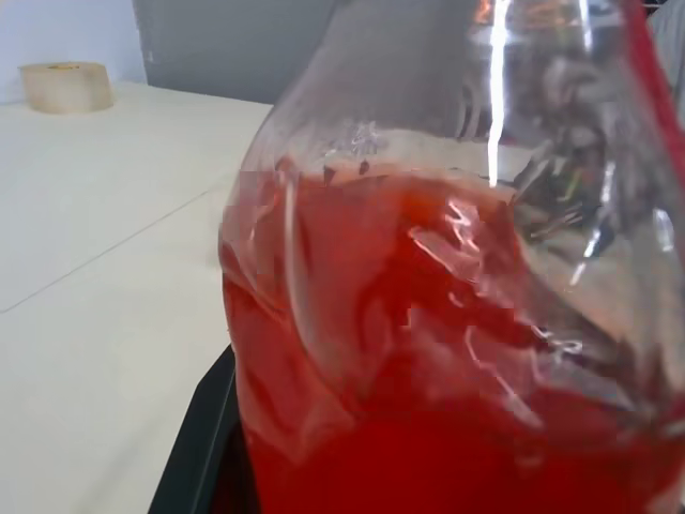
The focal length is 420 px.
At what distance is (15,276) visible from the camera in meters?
0.275

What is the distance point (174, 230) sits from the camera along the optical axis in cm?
33.5

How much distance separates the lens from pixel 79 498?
0.528ft

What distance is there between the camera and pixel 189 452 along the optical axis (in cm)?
6.4

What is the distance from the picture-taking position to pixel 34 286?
0.268 m

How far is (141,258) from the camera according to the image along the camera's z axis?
299 mm

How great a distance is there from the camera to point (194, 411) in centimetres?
6.8

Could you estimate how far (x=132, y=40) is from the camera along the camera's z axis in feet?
2.730

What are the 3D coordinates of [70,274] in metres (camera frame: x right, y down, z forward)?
(-0.184, 0.011, 0.279)

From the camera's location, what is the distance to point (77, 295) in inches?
10.28
